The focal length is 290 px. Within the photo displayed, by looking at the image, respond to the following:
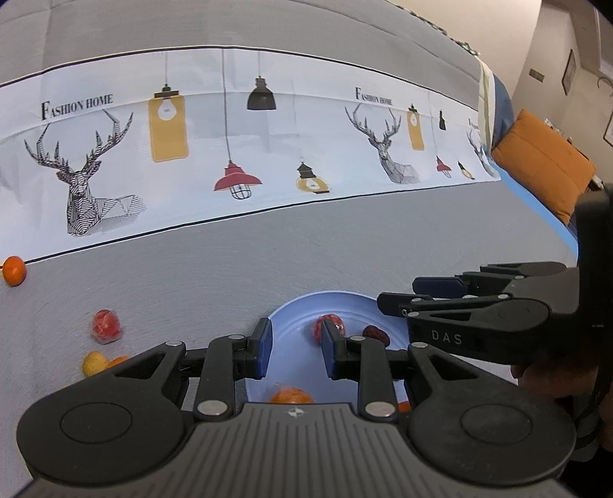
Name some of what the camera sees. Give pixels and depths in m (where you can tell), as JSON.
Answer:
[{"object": "red wrapped fruit", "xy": [317, 328]}, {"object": "yellow fruit", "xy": [94, 363], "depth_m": 0.188}, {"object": "light blue plate", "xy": [295, 337], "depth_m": 0.279}, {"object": "brown date", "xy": [377, 334]}, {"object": "orange cushion", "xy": [544, 161]}]

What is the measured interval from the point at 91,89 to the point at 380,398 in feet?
1.661

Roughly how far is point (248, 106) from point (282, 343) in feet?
1.271

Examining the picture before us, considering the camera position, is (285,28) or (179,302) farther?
(285,28)

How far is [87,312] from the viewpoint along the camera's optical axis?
0.239 m

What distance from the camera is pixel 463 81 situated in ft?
2.510

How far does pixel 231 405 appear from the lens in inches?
2.43

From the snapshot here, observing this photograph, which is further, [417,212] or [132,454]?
[417,212]

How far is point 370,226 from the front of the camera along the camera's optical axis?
0.458 m

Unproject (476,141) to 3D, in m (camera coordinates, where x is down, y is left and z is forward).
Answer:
(-0.448, -0.695, 0.894)

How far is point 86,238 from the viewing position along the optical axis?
0.997ft

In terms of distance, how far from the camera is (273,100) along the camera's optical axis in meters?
0.459

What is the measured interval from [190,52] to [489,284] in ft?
1.686

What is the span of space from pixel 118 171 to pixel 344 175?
1.346 feet

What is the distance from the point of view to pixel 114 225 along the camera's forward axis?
329mm

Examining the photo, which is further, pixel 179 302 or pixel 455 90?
pixel 455 90

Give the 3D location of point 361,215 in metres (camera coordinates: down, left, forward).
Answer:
(-0.069, -0.107, 0.477)

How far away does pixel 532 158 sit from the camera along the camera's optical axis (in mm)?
970
